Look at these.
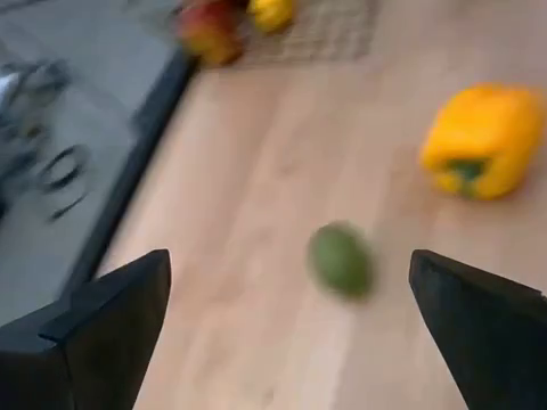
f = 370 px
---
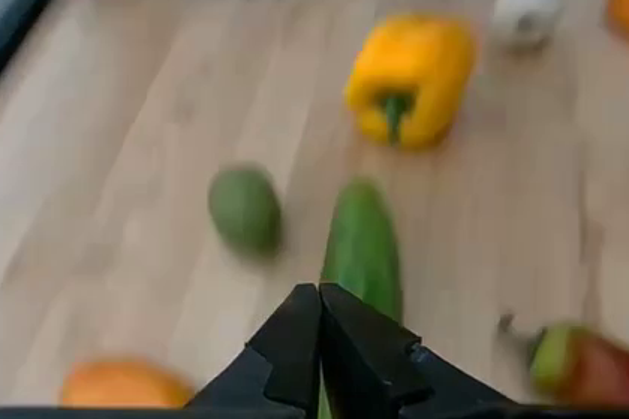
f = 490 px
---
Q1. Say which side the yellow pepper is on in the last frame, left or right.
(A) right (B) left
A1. (A)

